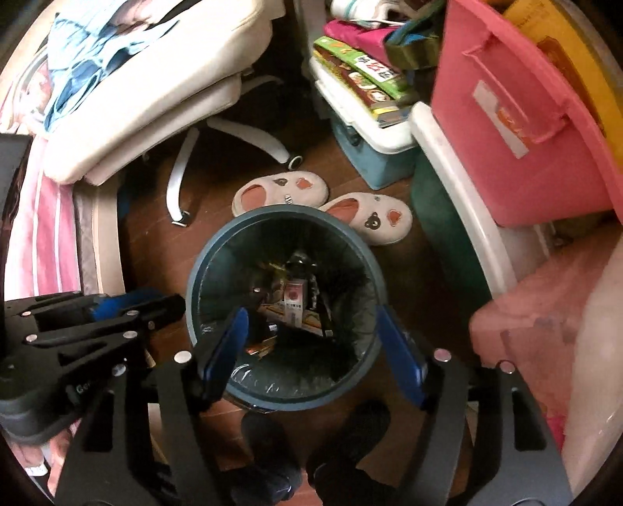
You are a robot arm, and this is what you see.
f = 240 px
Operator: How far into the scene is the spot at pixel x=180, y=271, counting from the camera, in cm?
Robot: The camera sees the spot at pixel x=180, y=271 at a depth of 63.1 cm.
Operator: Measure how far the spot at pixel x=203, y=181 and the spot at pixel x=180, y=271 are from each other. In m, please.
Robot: The distance separating the spot at pixel x=203, y=181 and the spot at pixel x=180, y=271 is roughly 0.286 m.
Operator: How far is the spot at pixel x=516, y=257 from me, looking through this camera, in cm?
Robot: The spot at pixel x=516, y=257 appears at a camera distance of 23.2 cm.
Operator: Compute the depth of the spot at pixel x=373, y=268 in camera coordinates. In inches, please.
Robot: The distance between the lens and the spot at pixel x=373, y=268 is 10.9 in.
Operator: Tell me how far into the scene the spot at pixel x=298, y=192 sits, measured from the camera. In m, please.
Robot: From the lens, the spot at pixel x=298, y=192 is about 0.575 m away.
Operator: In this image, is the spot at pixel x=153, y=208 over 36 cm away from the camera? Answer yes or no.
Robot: Yes
